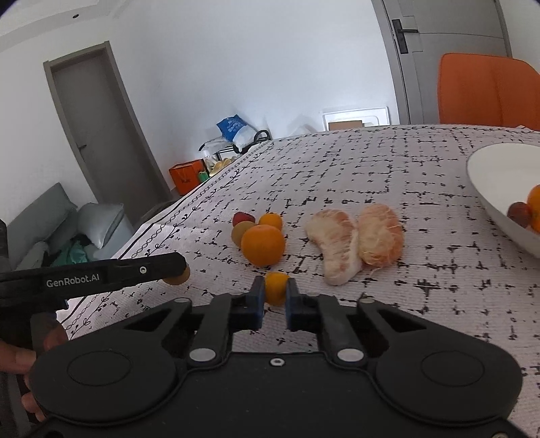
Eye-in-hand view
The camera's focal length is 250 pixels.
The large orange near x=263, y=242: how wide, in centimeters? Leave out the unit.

3.8

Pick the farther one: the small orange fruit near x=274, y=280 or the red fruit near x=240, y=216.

red fruit

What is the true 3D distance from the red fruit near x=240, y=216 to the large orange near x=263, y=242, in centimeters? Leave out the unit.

7.1

